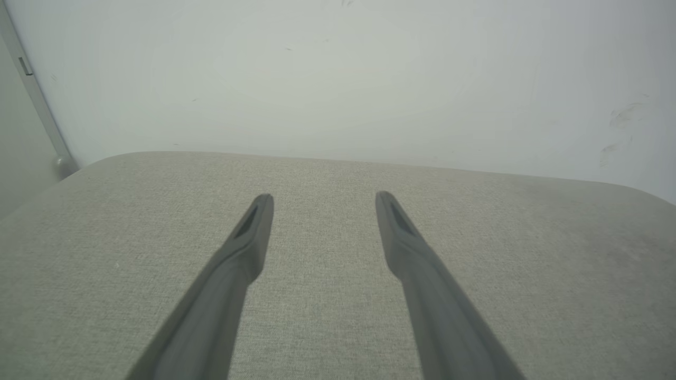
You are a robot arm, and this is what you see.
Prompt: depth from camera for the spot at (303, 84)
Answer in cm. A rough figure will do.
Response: 56 centimeters.

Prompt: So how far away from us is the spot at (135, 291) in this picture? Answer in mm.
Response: 209 millimeters.

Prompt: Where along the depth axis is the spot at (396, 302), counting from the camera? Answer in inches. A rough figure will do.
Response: 9 inches.

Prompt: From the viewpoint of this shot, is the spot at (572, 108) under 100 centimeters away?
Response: Yes.

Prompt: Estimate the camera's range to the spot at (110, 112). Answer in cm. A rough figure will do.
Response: 59 centimeters.

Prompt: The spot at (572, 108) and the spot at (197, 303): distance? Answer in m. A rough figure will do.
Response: 0.84 meters.

